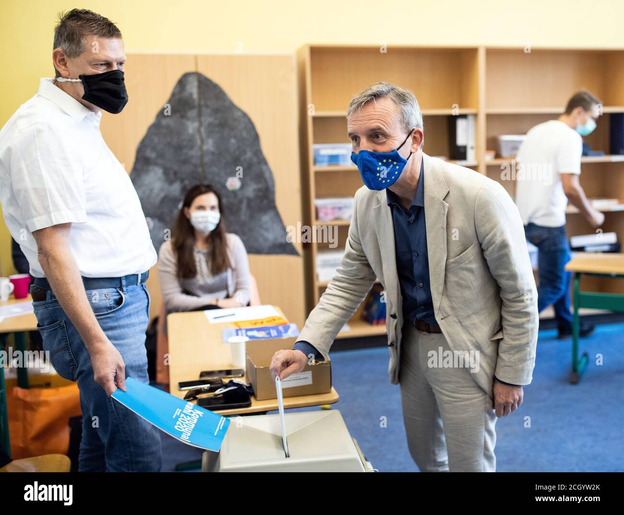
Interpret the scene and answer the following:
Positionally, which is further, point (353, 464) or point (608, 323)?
point (608, 323)

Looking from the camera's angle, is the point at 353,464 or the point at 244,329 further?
the point at 244,329

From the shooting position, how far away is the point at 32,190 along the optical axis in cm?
124

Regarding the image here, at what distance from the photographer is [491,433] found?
4.97 feet

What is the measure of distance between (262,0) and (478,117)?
1651mm

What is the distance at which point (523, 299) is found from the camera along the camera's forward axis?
1361mm

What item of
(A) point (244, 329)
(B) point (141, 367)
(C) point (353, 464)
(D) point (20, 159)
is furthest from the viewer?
(A) point (244, 329)

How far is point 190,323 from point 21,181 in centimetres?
117

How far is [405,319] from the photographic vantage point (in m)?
1.57

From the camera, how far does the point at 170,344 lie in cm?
202

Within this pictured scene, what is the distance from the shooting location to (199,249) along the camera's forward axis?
295 cm

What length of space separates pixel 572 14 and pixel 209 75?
274cm

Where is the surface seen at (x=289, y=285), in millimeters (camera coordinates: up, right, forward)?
(-186, -151, 3824)

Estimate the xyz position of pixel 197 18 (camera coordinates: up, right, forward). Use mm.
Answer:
(1211, -581, 2936)

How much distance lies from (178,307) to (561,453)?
6.15ft

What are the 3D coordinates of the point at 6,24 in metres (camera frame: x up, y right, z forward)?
(0.60, -0.79, 1.49)

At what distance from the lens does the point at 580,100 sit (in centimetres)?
366

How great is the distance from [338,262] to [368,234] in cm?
246

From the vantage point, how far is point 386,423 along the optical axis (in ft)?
9.41

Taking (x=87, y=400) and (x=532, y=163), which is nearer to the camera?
(x=87, y=400)

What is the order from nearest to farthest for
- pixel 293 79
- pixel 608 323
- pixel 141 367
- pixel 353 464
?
pixel 353 464 → pixel 141 367 → pixel 293 79 → pixel 608 323

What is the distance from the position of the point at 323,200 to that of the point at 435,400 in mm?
2491

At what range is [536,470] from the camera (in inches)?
91.2
